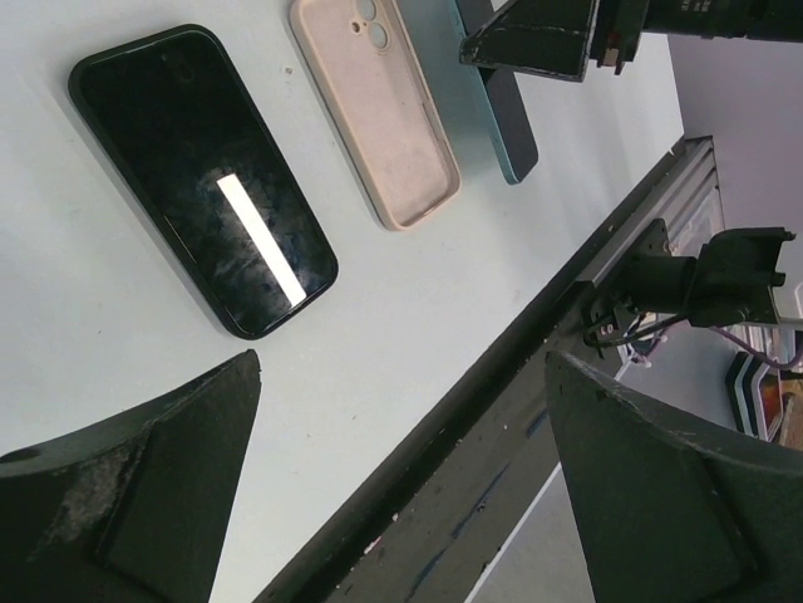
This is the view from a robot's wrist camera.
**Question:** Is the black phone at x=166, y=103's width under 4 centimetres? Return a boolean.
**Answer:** false

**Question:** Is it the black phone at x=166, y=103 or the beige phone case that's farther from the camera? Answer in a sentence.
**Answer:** The beige phone case is further away.

